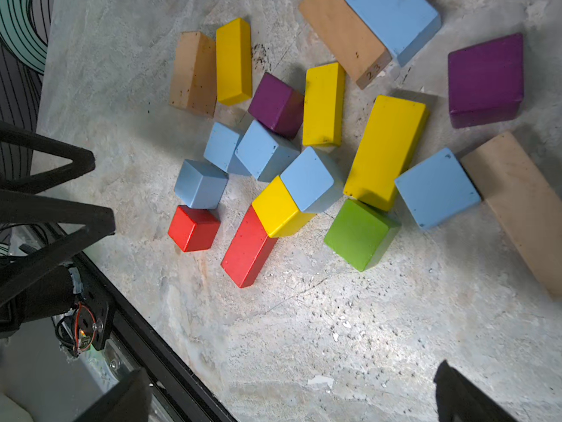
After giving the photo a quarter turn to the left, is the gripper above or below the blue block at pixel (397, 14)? below
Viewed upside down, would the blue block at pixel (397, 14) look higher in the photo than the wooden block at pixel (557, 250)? no
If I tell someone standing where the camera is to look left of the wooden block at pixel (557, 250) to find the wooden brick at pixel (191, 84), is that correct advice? yes
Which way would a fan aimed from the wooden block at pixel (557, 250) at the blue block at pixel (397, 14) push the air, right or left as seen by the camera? left
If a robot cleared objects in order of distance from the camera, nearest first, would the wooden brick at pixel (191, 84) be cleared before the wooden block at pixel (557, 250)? no
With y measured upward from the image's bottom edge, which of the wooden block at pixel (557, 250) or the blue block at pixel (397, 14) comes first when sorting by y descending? the blue block
